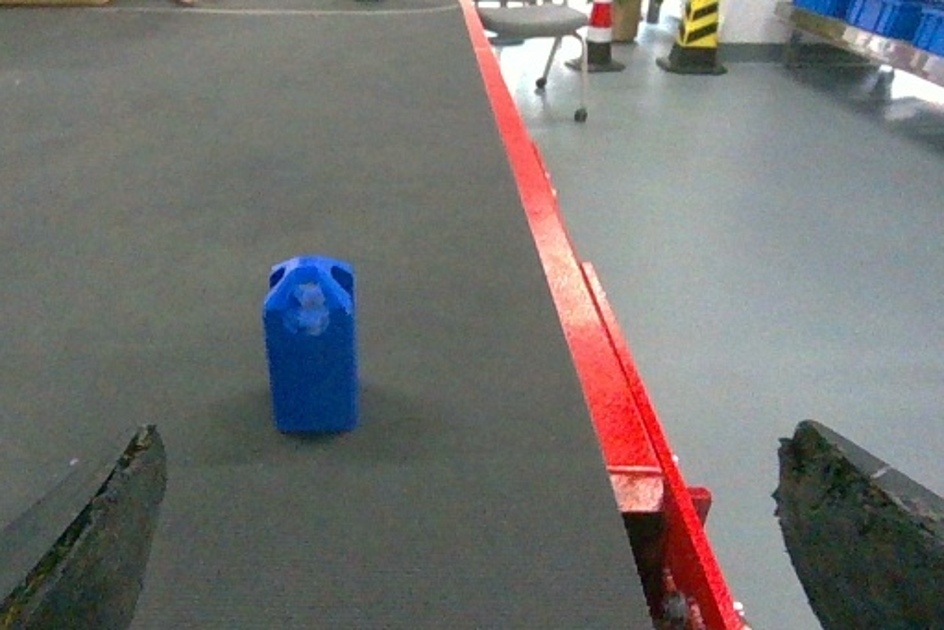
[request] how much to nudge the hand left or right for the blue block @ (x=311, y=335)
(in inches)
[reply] About 2.2 in left, I think.
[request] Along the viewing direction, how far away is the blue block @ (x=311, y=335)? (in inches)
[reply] Somewhere near 14.9 in.
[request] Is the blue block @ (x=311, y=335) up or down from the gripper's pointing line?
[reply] Shift down.
